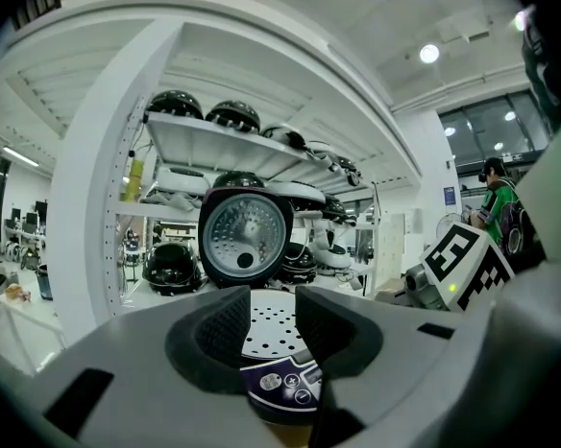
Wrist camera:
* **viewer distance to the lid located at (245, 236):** 385 mm
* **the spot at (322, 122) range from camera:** 1734 mm
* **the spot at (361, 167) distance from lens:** 2812 mm
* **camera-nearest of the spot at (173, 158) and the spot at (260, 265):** The spot at (260, 265)
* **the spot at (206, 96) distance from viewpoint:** 1192 mm
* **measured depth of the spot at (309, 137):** 2099 mm
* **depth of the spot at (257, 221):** 391 mm
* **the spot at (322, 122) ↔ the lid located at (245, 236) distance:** 2100 mm
